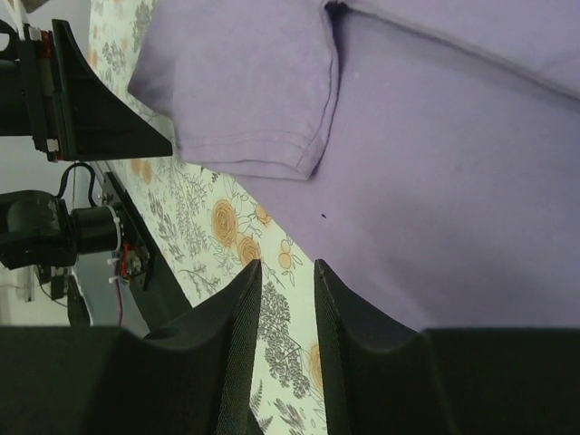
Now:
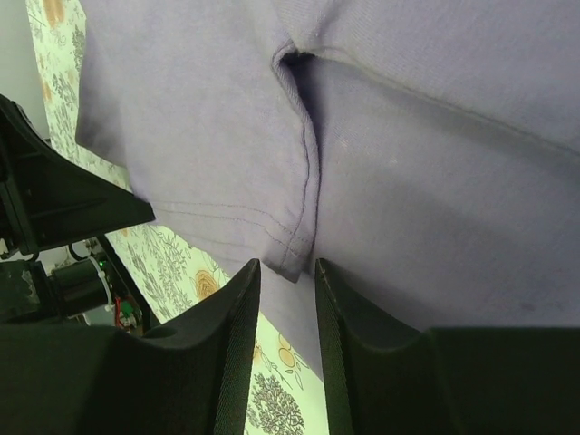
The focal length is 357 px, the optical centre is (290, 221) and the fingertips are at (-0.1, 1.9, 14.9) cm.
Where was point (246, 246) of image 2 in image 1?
[269, 162]
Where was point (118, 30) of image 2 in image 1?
out of view
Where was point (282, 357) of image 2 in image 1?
[281, 261]
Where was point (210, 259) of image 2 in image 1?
[232, 184]
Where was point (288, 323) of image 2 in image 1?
[294, 221]
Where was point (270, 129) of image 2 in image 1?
[305, 66]
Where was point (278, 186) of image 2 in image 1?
[304, 109]
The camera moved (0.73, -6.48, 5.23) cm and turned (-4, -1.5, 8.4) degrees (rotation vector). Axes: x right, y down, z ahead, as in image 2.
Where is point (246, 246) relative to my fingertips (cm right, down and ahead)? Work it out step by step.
Match in image 1: (269, 162)
Lens distortion: small
Corrected for the turn = (269, 162) rotated by (4, 1.5, -8.4) degrees = (268, 139)
Parallax in y = 139 - 246 = -107 px
Pixels from centre = 139 - 221 = -82 px
Depth = (focal length * move down - pixels from centre * move ahead) / parallax = (357 * (-6.48) - (-82) * 5.23) / (-107) = (-2313.36 - (-428.86)) / (-107) = -1884.5 / (-107) = 17.6 cm
Right of the camera = (x - centre x) * depth / focal length = (246 - 290) * 17.6 / 357 = -2.2 cm
Down from the camera = (y - centre y) * depth / focal length = (246 - 221) * 17.6 / 357 = 1.2 cm
From the fingertips = (right, down, depth) - fingertips = (-2.2, 1.2, 17.6) - (-0.1, 1.9, 14.9) = (-2.1, -0.7, 2.7) cm
Would the fingertips close on that exact spot? no
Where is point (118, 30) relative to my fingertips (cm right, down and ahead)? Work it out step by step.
Match in image 1: out of view, so can't triangulate
Depth by eye ≈ 21.0 cm
Right of the camera ≈ -10.3 cm
Down from the camera ≈ -11.4 cm
From the fingertips = (right, down, depth) - fingertips = (-10.3, -11.4, 21.0) - (-0.1, 1.9, 14.9) = (-10.2, -13.3, 6.1) cm
Would the fingertips close on that exact spot? no
